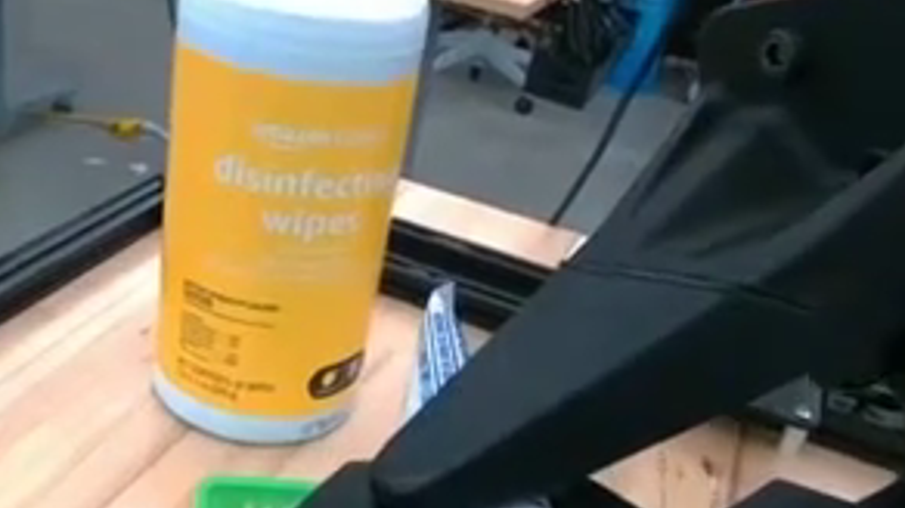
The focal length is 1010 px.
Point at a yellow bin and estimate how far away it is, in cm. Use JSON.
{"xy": [295, 72], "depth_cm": 39.4}
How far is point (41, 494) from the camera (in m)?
0.44
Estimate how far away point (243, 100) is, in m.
0.40
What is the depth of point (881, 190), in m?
0.09
